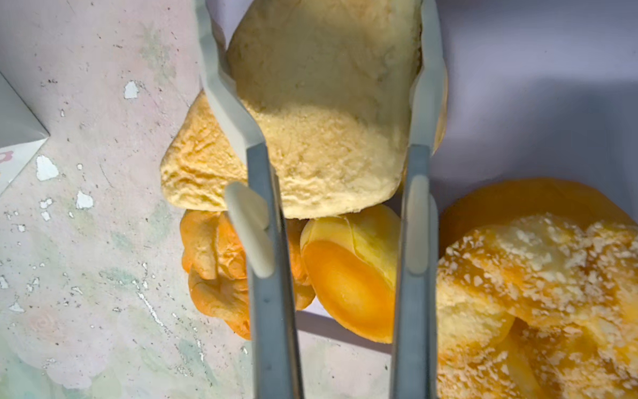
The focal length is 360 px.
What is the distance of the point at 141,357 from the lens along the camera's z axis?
1.062 ft

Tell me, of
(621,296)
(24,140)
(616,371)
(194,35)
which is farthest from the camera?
(24,140)

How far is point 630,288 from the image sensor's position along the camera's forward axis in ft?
0.406

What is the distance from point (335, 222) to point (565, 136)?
0.438 feet

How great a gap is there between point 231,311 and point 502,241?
0.152m

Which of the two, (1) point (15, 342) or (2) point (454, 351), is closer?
(2) point (454, 351)

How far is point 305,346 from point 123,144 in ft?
0.627

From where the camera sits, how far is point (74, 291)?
320 mm

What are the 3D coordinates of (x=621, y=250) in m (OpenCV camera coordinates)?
(0.114, 0.018, 0.129)

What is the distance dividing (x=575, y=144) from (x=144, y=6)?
263 millimetres

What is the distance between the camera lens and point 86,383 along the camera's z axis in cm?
35.2

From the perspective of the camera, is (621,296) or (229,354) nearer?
(621,296)

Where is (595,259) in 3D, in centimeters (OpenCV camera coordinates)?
(10.9, 2.2, 13.5)

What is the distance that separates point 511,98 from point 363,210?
0.101 m

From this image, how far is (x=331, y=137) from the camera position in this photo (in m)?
0.128

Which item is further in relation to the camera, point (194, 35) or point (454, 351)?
point (194, 35)

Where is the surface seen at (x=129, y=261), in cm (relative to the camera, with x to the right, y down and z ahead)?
(-14.9, 4.7, 29.5)

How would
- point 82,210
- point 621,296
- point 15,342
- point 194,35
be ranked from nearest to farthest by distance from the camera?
point 621,296 → point 194,35 → point 82,210 → point 15,342

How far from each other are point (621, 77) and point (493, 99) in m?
0.061

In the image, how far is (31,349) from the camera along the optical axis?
1.171ft

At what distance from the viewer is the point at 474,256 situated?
0.144 m

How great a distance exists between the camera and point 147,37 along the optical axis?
9.32 inches

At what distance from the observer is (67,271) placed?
1.033 ft
